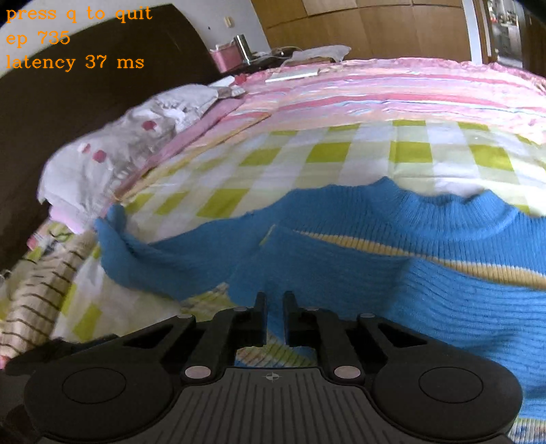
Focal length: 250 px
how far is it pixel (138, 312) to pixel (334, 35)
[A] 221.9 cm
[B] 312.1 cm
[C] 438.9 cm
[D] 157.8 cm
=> A
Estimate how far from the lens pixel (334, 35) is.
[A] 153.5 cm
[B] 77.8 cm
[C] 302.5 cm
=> A
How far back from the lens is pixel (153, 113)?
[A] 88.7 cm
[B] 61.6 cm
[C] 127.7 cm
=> B
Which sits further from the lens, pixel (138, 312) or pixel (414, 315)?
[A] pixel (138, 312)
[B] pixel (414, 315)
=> A
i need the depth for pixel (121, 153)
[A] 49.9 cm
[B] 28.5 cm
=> A
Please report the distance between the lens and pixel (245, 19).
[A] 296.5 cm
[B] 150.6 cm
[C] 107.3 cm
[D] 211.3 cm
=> B
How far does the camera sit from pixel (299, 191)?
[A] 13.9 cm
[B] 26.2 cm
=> B
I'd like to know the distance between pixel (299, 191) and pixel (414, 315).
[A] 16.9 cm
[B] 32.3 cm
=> A
